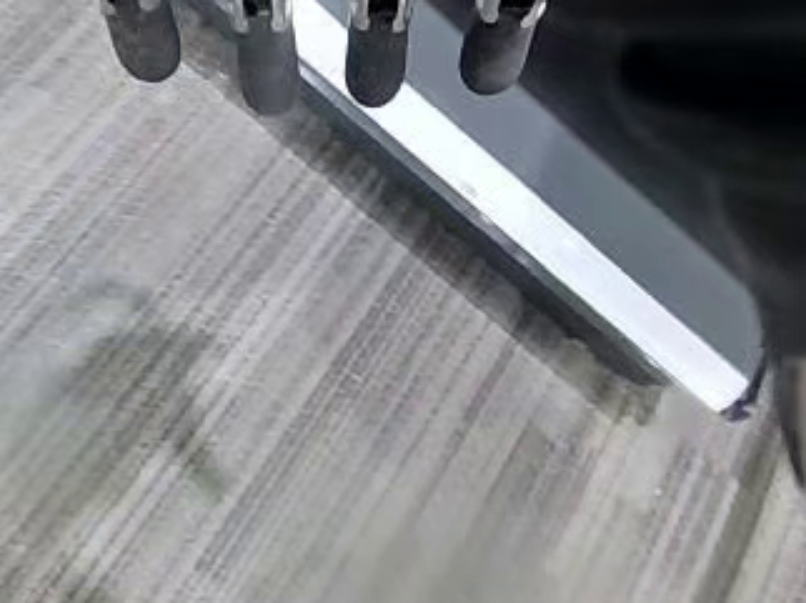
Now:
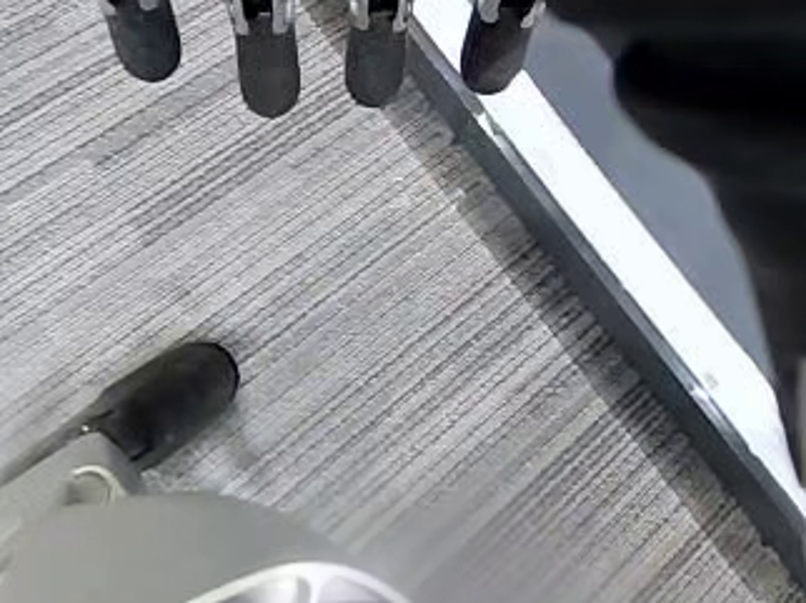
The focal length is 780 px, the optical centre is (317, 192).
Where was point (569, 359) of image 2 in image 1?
[363, 214]
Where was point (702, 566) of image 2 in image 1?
[518, 370]
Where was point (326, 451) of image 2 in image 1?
[142, 362]
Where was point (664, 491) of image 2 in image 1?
[472, 313]
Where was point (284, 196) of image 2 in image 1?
[37, 118]
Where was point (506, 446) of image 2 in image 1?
[321, 310]
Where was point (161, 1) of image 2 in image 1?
on the gripper
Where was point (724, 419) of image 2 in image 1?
[498, 230]
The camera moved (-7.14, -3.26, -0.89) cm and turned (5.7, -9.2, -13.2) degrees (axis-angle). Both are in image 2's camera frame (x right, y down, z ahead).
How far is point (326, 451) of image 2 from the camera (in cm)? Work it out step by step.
Match in image 1: (142, 362)
Lens distortion: small
Corrected for the turn = (142, 362) rotated by (-5.7, 9.2, 13.2) degrees = (224, 408)
Disparity in x = 224 - 326 = -102 px
Pixels from centre = 224 - 317 = -93 px
Depth = (focal length × move right - pixels from centre × move ahead) / disparity = (780 × (-7.14) - (-93) × (-0.89)) / (-102) = (-5569.2 - 82.77) / (-102) = -5651.97 / (-102) = 55.4 cm
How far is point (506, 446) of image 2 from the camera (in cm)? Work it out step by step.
Match in image 1: (321, 310)
Lens distortion: small
Corrected for the turn = (321, 310) rotated by (-5.7, 9.2, 13.2) degrees = (411, 404)
Disparity in x = 411 - 506 = -95 px
Pixels from centre = 411 - 317 = 94 px
Depth = (focal length × move right - pixels from centre × move ahead) / disparity = (780 × (-7.14) - 94 × (-0.89)) / (-95) = (-5569.2 - (-83.66)) / (-95) = -5485.54 / (-95) = 57.7 cm
